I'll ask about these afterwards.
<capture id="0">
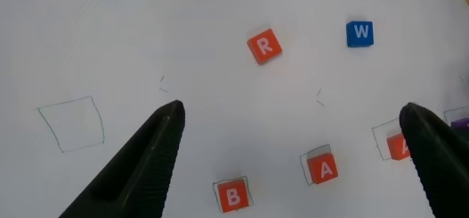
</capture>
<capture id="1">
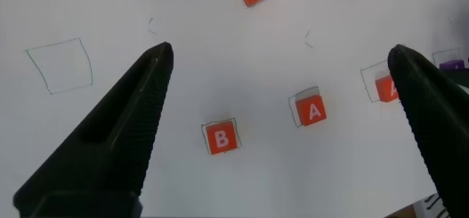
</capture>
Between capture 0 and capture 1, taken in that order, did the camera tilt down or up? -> down
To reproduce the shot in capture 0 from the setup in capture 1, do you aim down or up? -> up
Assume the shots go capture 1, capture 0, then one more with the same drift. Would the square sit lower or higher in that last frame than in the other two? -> lower
